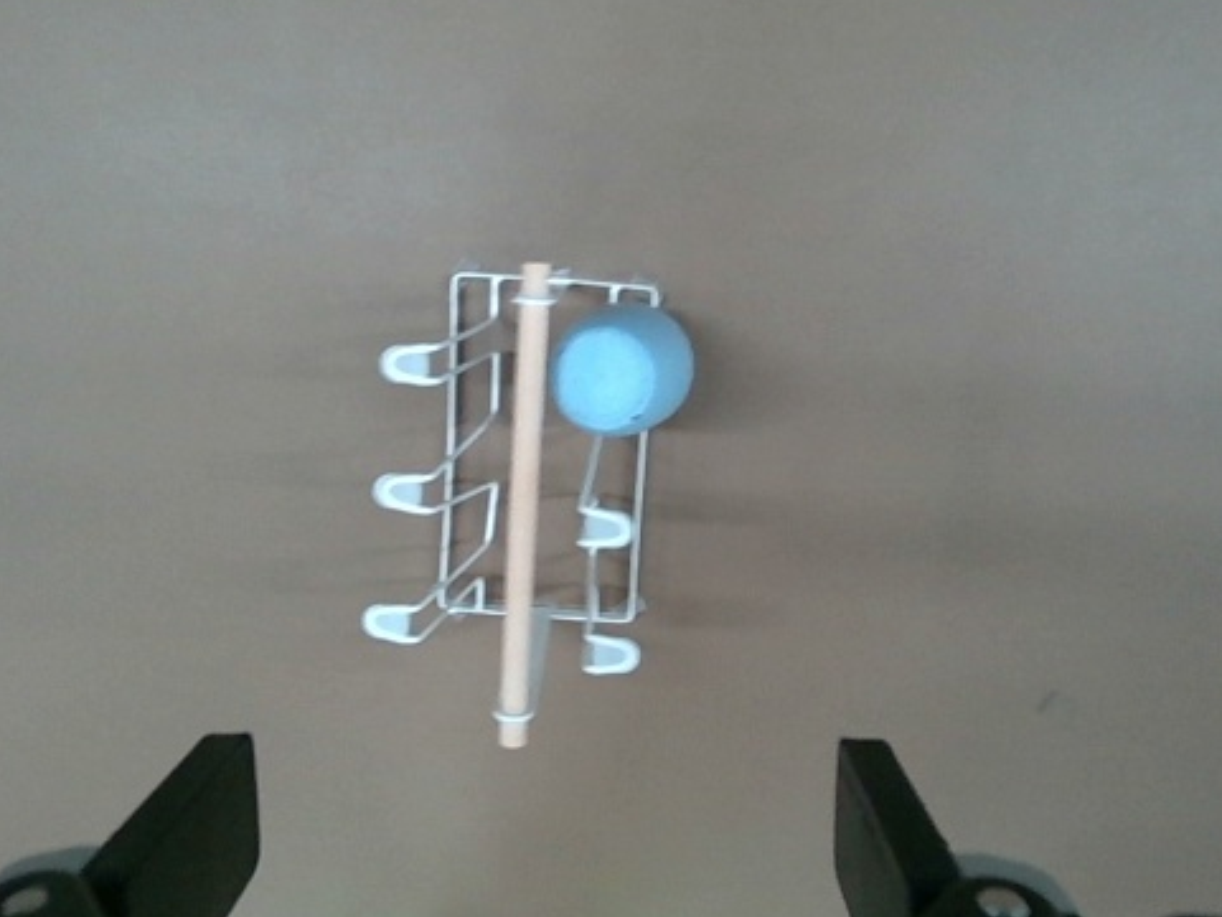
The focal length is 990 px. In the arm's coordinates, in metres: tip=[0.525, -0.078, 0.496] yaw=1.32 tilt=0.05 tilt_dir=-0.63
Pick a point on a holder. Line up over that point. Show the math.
Holder: at (524, 516)
Going straight down, the gripper lands at: (607, 415)
Gap right in the image ≈ -0.038 m
Gap up in the image ≈ -0.027 m
Image right, in the arm's axes = (cos(yaw), sin(yaw)) = (cos(1.32), sin(1.32)) = (0.248, 0.969)
Image up, in the arm's axes = (-sin(yaw), cos(yaw)) = (-0.969, 0.248)
Move = gap right * image right + gap up * image up = -0.038 * (0.248, 0.969) + (-0.027) * (-0.969, 0.248) = (0.017, -0.044) m
New position = tip + move = (0.525, -0.078) + (0.017, -0.044) = (0.542, -0.122) m
Distance to move = sqrt(0.017^2 + (-0.044)^2) = 0.047 m
Lined up before moving (within 0.02 m)? 0.047 >= 0.02, so no
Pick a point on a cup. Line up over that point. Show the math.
Cup: at (623, 369)
Going straight down, the gripper lands at: (607, 415)
Gap right in the image ≈ 0.011 m
Gap up in the image ≈ 0.044 m
Image right, in the arm's axes = (cos(yaw), sin(yaw)) = (cos(1.32), sin(1.32)) = (0.248, 0.969)
Image up, in the arm's axes = (-sin(yaw), cos(yaw)) = (-0.969, 0.248)
Move = gap right * image right + gap up * image up = 0.011 * (0.248, 0.969) + 0.044 * (-0.969, 0.248) = (-0.040, 0.022) m
New position = tip + move = (0.525, -0.078) + (-0.040, 0.022) = (0.485, -0.056) m
Distance to move = sqrt((-0.040)^2 + 0.022^2) = 0.046 m
Lined up before moving (within 0.02 m)? 0.046 >= 0.02, so no
